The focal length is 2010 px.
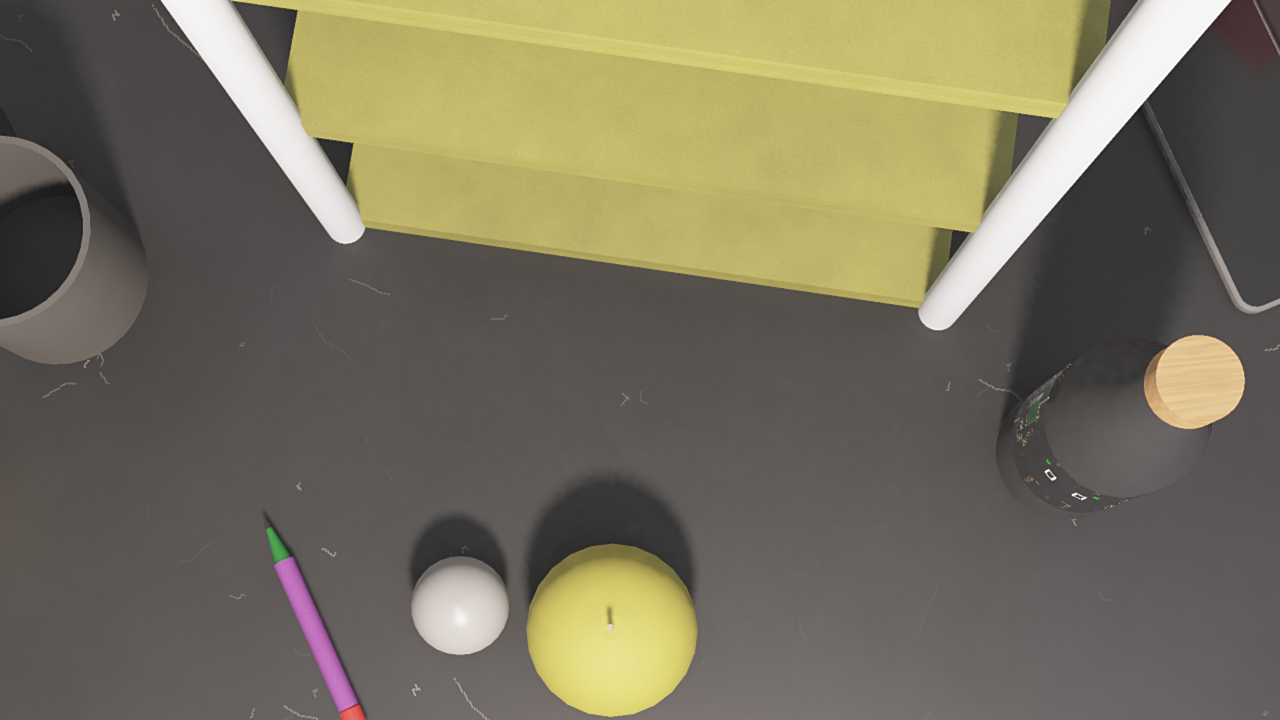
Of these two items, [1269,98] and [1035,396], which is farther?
[1269,98]

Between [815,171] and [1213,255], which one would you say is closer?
[815,171]

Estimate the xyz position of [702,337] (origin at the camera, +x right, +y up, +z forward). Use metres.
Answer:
(0.029, 0.010, 0.920)

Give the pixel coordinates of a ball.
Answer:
[460, 605]

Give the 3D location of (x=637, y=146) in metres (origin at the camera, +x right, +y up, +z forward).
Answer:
(-0.001, 0.080, 0.755)

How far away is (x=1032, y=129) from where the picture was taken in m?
0.934

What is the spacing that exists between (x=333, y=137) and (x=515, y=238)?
15.8 cm

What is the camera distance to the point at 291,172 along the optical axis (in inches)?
31.43

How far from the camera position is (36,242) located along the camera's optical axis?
92.4 centimetres

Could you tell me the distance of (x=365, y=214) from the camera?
0.913 metres

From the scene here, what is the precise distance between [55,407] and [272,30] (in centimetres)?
20.2

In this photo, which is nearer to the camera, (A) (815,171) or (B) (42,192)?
(A) (815,171)

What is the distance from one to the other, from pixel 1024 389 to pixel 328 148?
1.114 feet

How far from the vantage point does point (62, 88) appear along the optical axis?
939mm

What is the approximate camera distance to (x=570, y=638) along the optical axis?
2.737 ft

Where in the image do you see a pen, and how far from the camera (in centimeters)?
[314,629], 89.0 centimeters

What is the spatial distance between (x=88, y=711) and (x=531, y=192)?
1.001ft

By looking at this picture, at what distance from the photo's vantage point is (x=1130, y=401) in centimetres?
71.9

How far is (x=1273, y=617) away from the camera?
899mm
